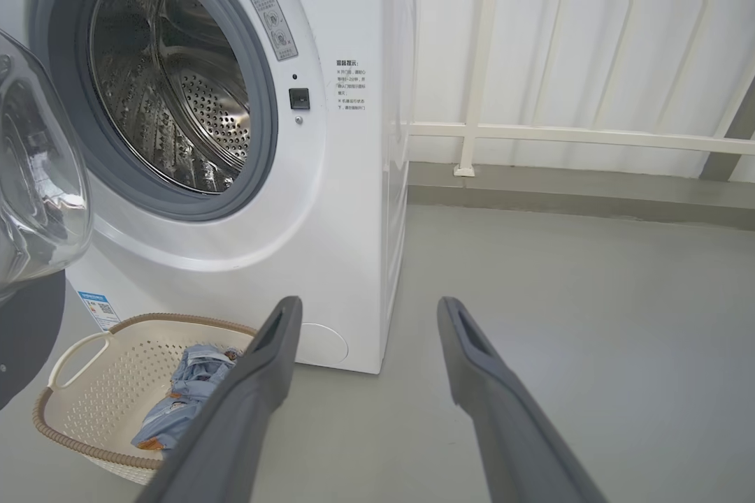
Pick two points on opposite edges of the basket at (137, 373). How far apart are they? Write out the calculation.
Physical size: about 22.1 cm
Edges: (79, 453), (180, 315)
Size in the image = sqrt((180 - 79)^2 + (453 - 315)^2) = 171 px
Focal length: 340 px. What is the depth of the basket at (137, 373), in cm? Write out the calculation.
Depth = focal length * physical size / size in the image = 340 * 22.1 / 171 = 43.9 cm
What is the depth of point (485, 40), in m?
0.910
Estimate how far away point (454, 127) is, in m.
1.038
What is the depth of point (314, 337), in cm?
52.9
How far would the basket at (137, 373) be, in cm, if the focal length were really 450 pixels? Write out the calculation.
Depth = focal length * physical size / size in the image = 450 * 22.1 / 171 = 58.2 cm
